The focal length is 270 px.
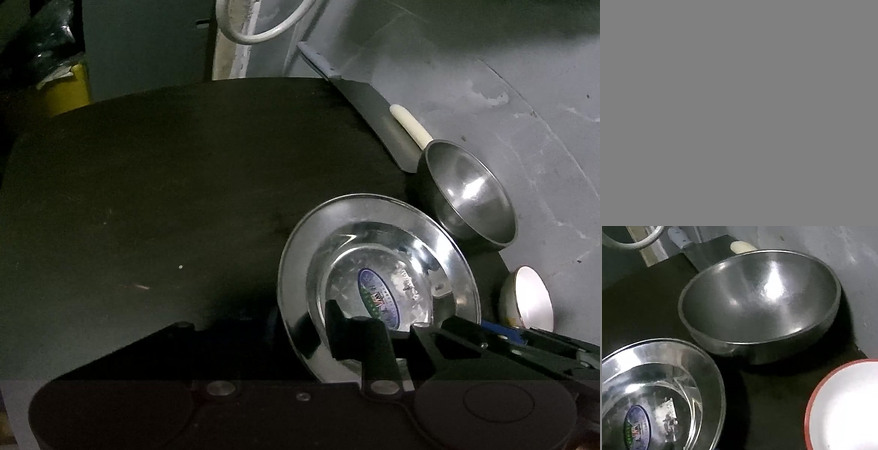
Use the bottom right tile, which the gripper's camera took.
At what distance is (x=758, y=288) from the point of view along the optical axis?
237mm

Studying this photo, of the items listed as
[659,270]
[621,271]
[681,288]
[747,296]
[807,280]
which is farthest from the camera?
[621,271]

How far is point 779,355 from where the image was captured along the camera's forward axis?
0.176 metres

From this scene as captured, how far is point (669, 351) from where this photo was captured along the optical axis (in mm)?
195

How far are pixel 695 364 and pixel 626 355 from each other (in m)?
0.060

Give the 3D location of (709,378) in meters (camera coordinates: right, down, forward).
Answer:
(-0.020, 0.026, 0.176)

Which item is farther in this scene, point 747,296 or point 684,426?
point 747,296

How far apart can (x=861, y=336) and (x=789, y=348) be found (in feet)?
0.226

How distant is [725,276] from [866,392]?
156mm

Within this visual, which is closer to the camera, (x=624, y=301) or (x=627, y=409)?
(x=627, y=409)

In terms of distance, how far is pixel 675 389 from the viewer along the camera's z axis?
0.185 meters

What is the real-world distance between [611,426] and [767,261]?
0.614 ft

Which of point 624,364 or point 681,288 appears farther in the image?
point 681,288

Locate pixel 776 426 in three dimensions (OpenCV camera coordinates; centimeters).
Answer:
(2.4, 5.6, 16.9)

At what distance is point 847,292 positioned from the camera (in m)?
0.197

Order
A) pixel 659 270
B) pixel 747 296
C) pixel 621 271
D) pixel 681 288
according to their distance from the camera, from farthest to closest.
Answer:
pixel 621 271
pixel 659 270
pixel 681 288
pixel 747 296

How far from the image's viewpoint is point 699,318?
0.702 feet

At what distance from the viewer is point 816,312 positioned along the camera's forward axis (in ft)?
0.657

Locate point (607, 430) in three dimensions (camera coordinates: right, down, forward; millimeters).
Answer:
(-99, 67, 179)

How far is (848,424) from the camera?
0.422 ft

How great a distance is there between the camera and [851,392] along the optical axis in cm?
14.0

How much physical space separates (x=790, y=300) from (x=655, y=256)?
530 millimetres

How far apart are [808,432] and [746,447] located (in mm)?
52
